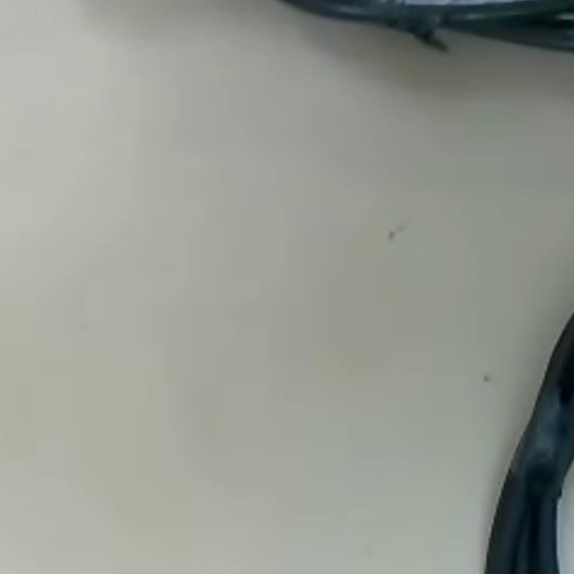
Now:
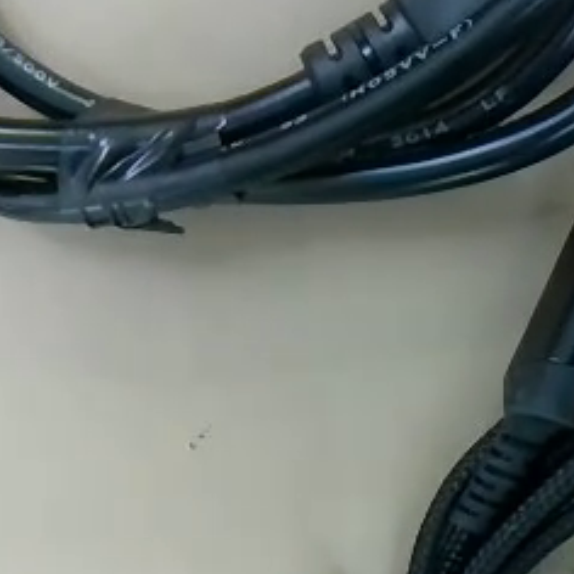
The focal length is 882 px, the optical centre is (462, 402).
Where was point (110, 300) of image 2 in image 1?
[358, 103]
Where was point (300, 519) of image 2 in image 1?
[466, 308]
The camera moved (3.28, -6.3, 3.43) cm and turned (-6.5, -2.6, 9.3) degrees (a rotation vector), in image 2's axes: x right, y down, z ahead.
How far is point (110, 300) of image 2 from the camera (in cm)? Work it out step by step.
Match in image 1: (358, 103)
Lens distortion: too large to triangulate
Estimated depth ≈ 13.9 cm
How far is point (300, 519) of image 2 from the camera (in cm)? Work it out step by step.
Match in image 1: (466, 308)
Lens distortion: small
Without the rotation = (466, 308) rotated by (6.5, 2.6, -9.3) degrees = (483, 203)
Disparity in y = 203 − 519 = -316 px
Pixels from centre = 203 − 402 = -199 px
Depth = (focal length × move down − pixels from centre × move ahead) / disparity = (882 × (-6.3) − (-199) × 3.43) / (-316) = (-5556.6 − (-682.57)) / (-316) = -4874.03 / (-316) = 15.4 cm
